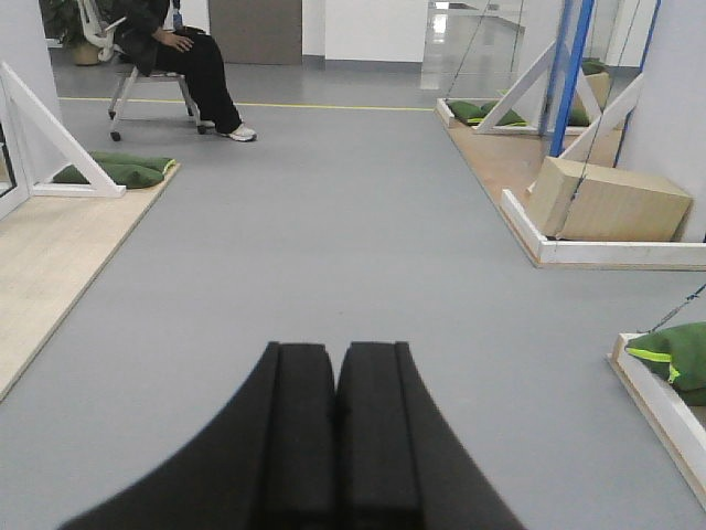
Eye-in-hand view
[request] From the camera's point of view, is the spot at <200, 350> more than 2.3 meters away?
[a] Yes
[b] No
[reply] b
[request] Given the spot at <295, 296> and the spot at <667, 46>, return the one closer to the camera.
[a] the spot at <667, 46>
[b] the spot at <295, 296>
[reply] b
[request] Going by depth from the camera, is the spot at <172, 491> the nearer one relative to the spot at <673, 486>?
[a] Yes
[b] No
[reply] a
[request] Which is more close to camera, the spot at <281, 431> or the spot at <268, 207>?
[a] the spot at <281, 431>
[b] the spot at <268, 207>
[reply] a
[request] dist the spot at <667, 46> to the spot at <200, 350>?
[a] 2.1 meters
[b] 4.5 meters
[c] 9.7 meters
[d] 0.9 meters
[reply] a
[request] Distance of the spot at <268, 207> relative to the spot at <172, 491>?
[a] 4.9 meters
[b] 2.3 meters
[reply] b
